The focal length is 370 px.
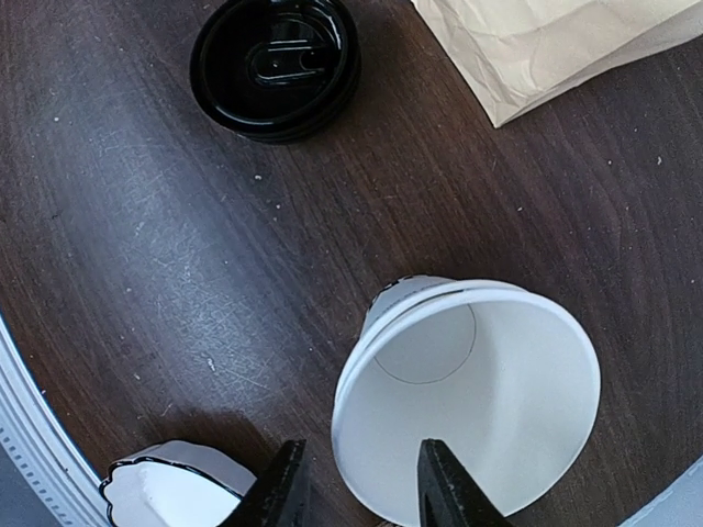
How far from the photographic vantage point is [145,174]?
8.42 inches

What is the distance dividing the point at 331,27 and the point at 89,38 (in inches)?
8.06

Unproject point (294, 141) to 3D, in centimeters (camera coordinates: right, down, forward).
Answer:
(-3.5, -6.8, 20.2)

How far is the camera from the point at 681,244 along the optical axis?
0.723ft

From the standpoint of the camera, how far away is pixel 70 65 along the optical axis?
0.667 feet

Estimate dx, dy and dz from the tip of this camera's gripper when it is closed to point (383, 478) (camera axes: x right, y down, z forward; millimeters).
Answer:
(7, 19, 19)

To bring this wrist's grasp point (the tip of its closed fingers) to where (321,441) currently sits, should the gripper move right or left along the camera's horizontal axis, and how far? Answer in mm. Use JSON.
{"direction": "left", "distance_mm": 26}

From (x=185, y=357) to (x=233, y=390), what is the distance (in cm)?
4.0

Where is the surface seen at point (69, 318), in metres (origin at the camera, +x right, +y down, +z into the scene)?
(-0.220, 0.045, 0.224)

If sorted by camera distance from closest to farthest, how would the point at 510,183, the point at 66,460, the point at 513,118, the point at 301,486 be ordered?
the point at 301,486
the point at 513,118
the point at 510,183
the point at 66,460

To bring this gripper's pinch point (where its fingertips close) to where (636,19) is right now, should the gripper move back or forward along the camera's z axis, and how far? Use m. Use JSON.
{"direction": "back", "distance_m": 0.021}

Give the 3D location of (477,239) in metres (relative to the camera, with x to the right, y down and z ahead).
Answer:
(0.073, -0.013, 0.220)

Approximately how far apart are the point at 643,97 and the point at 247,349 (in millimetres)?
343

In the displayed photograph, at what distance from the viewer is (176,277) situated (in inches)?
8.71

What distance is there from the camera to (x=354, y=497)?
0.787ft

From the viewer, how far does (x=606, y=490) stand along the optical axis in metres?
0.245

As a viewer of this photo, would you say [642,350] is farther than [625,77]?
Yes

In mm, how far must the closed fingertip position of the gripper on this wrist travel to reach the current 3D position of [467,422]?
72

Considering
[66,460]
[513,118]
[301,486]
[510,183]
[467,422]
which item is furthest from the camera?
[66,460]

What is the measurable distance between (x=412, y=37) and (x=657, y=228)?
0.227 m

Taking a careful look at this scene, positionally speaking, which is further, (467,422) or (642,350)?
(642,350)

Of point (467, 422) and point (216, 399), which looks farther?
point (216, 399)

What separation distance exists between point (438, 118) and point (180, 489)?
0.327 m

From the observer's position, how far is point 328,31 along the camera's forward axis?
0.169 metres

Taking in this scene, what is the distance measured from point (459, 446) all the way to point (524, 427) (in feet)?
0.091

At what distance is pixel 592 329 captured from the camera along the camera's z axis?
0.227 m

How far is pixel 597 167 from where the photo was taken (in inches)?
8.44
